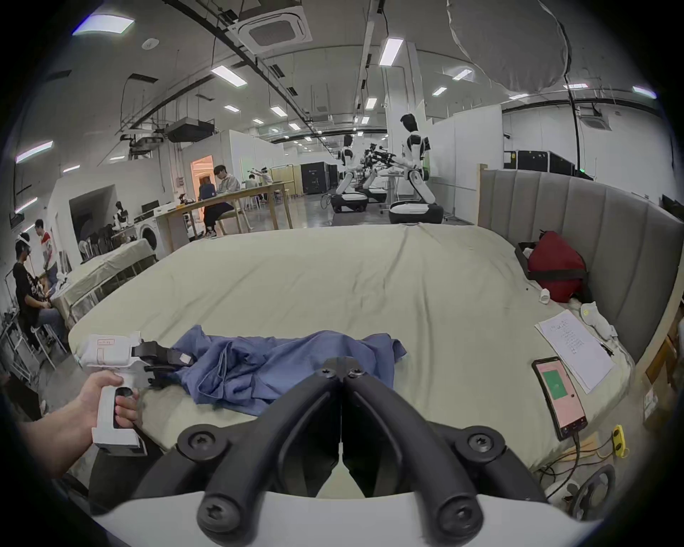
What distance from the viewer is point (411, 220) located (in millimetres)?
2349

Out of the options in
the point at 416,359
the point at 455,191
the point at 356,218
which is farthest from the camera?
the point at 356,218

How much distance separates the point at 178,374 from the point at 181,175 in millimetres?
8644

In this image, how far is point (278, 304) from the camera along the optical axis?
1.553ft

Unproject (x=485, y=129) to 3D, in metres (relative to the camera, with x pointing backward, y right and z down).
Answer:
(-1.730, 1.847, -1.863)

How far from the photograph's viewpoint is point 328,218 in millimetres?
3699

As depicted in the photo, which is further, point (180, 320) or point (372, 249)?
point (372, 249)

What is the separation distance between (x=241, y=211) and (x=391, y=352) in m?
3.449

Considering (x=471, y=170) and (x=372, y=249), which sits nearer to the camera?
(x=372, y=249)

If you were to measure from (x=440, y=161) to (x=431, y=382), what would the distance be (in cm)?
378.3

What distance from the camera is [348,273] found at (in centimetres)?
59.5

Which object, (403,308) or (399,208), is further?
(399,208)

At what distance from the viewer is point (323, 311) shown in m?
0.441

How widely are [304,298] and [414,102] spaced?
6.375 meters

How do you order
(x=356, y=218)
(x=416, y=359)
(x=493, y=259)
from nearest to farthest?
(x=416, y=359)
(x=493, y=259)
(x=356, y=218)

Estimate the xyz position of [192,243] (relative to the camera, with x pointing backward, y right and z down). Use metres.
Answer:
(-1.202, -1.086, -0.220)

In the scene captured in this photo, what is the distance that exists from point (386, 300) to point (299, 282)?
0.821 feet

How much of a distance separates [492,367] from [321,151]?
8.333 metres

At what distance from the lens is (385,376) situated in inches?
8.86

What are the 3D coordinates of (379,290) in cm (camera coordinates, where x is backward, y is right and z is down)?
(-50.0, 9.5, 4.1)

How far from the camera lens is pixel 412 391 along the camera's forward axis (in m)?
0.252

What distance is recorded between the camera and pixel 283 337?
375 mm

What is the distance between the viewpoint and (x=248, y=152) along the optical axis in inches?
245.70
